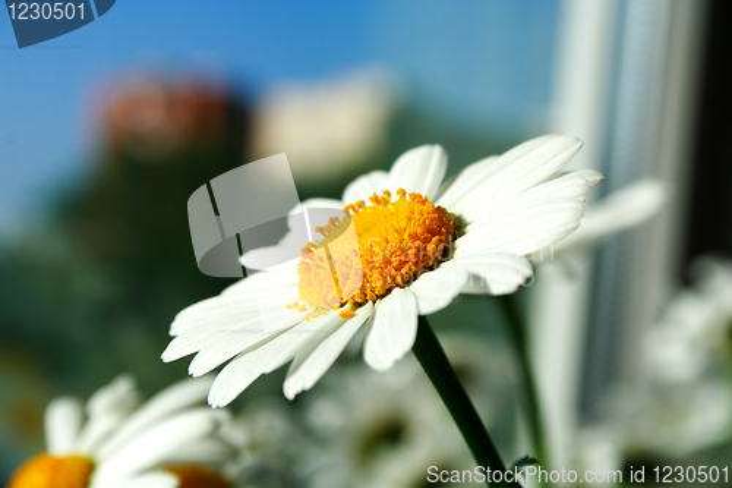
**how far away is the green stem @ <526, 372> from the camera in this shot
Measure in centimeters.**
11.8 cm

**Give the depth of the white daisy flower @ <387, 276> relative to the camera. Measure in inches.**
3.3 in

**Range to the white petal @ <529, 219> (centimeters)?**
7.8 cm

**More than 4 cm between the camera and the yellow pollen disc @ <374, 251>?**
yes

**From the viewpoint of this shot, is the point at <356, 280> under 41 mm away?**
no

